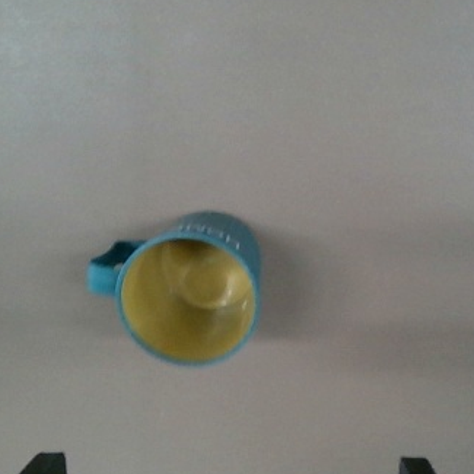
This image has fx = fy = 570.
1. A person stands opposite the camera, facing it. Is 'reach left from the cup at pixel (185, 289)' the right advice for getting the handle at pixel (104, 267)?
No.
2. Would the handle at pixel (104, 267) sit on the right once the photo is rotated through 180 degrees?
Yes.
